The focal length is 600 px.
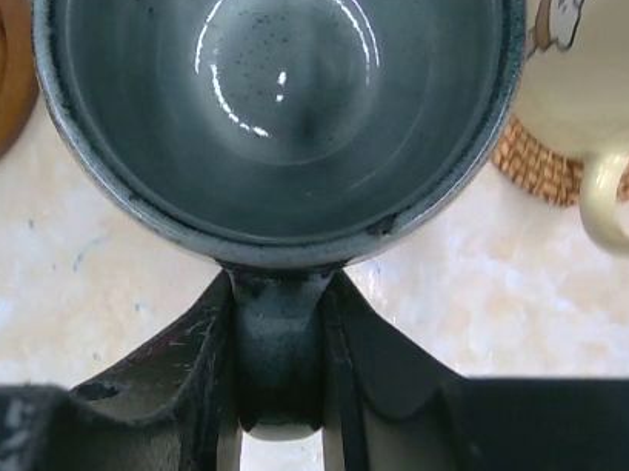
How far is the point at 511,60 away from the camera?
0.10m

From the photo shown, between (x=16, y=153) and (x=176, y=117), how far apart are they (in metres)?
0.12

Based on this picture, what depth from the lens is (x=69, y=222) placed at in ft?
0.72

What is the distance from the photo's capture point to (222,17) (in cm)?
12.5

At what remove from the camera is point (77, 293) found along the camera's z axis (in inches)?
8.64

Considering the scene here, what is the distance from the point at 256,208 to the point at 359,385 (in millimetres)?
57

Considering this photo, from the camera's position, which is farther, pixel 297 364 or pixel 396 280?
pixel 396 280

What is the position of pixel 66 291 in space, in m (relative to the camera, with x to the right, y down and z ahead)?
(-0.090, 0.020, 0.219)

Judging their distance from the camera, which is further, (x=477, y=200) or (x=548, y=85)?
(x=477, y=200)

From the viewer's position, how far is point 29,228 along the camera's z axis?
217mm

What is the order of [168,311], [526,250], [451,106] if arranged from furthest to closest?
[526,250] > [168,311] > [451,106]

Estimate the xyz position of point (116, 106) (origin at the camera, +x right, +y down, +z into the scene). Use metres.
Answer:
(-0.037, -0.024, 0.111)

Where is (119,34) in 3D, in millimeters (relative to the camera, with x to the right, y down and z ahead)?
(-37, -38, 112)

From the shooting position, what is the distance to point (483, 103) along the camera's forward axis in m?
0.10

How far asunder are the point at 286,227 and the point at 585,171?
0.497 ft

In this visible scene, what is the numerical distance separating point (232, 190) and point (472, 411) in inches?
3.82

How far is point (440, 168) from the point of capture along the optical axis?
10.3 centimetres

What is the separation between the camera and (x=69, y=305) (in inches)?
8.63

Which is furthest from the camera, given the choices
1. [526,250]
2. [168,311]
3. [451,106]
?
[526,250]

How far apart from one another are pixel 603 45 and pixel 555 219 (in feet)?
0.29

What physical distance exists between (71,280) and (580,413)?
212mm

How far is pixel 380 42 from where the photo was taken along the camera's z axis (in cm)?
12.7

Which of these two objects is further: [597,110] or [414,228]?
[597,110]
